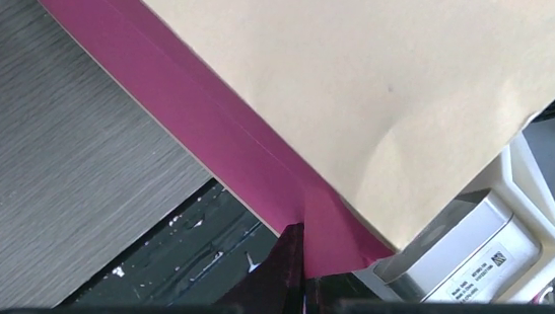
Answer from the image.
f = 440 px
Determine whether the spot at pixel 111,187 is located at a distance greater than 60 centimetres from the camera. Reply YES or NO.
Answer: NO
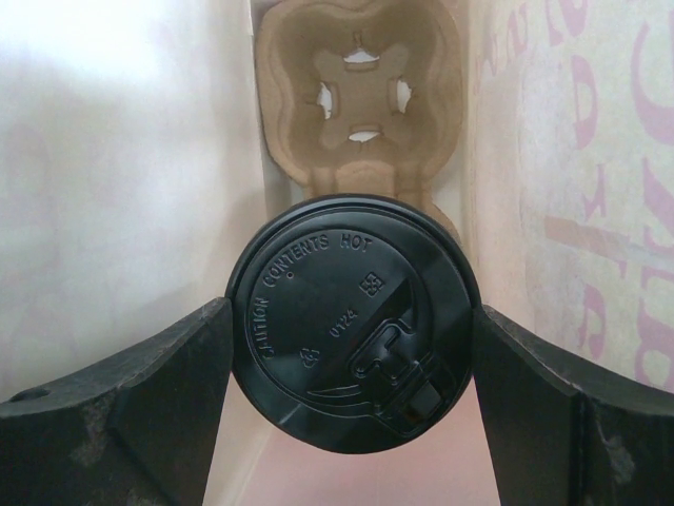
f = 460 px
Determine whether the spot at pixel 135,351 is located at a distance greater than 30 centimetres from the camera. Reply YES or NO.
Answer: NO
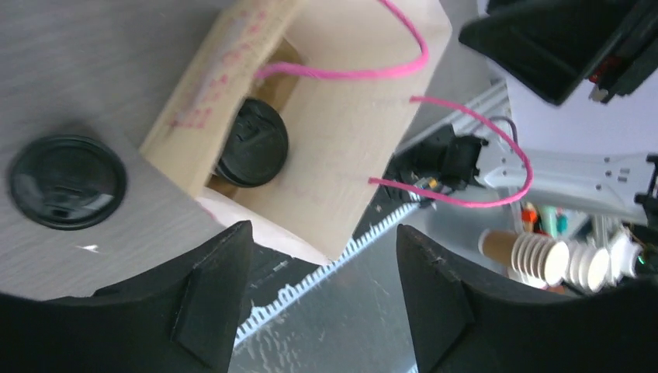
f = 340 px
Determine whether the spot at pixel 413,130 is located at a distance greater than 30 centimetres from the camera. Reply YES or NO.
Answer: YES
